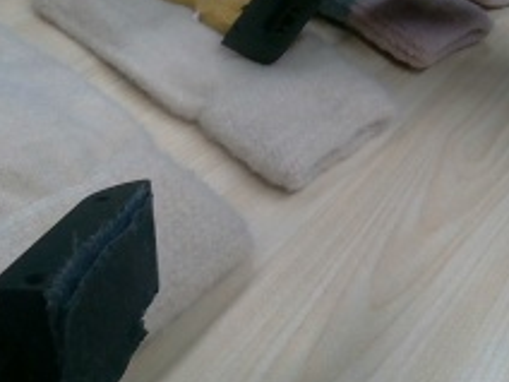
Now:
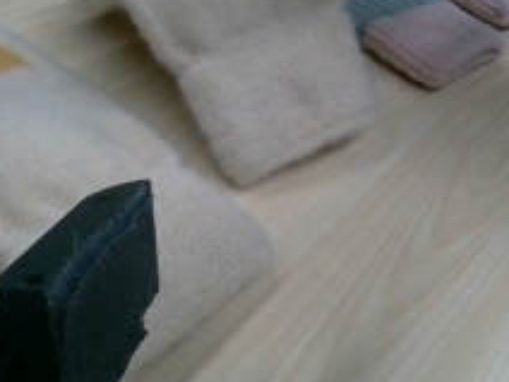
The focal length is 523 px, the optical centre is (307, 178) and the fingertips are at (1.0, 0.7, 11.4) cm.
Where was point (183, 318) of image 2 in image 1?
[155, 313]
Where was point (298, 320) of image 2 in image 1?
[279, 313]
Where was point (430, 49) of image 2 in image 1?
[416, 29]
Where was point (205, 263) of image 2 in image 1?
[178, 254]
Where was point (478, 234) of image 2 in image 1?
[466, 220]
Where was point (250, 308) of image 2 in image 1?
[228, 301]
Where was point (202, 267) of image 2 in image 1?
[176, 259]
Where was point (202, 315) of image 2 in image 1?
[176, 310]
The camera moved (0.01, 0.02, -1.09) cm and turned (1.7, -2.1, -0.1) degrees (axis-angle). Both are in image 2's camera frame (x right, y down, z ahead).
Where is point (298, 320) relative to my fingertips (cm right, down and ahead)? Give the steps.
Same point in image 1: (279, 313)
Lens distortion: small
Without the rotation = (279, 313) rotated by (-1.7, 2.1, 0.1) degrees = (298, 329)
Disparity in y = 329 − 320 = 9 px, too small to triangulate
Depth by eye ≈ 17.8 cm
Right of the camera = (x − centre x) × depth / focal length = (298 − 307) × 17.8 / 523 = -0.3 cm
Down from the camera = (y − centre y) × depth / focal length = (320 − 178) × 17.8 / 523 = 4.8 cm
From the fingertips = (right, down, depth) − fingertips = (-0.3, 4.8, 17.8) − (1.0, 0.7, 11.4) = (-1.3, 4.1, 6.4) cm
Would the fingertips close on that exact spot? no
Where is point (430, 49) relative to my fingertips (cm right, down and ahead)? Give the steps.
Same point in image 1: (416, 29)
Lens distortion: small
Without the rotation = (416, 29) rotated by (-1.7, 2.1, 0.1) degrees = (435, 45)
Disparity in x = 435 − 430 = 5 px, too small to triangulate
Depth by eye ≈ 27.9 cm
Right of the camera = (x − centre x) × depth / focal length = (430 − 307) × 27.9 / 523 = 6.6 cm
Down from the camera = (y − centre y) × depth / focal length = (49 − 178) × 27.9 / 523 = -6.9 cm
From the fingertips = (right, down, depth) − fingertips = (6.6, -6.9, 27.9) − (1.0, 0.7, 11.4) = (5.6, -7.6, 16.5) cm
Would the fingertips close on that exact spot? no
